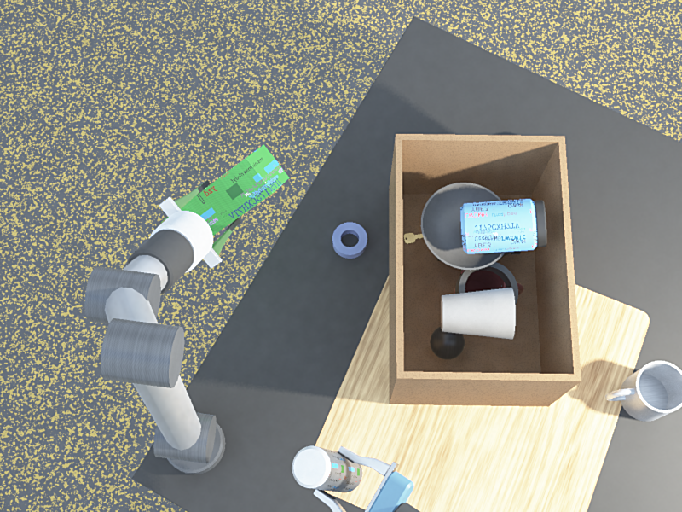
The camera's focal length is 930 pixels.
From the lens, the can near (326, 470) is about 1.18m away.
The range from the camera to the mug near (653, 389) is 1.52m.
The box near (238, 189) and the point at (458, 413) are 0.51m apart.
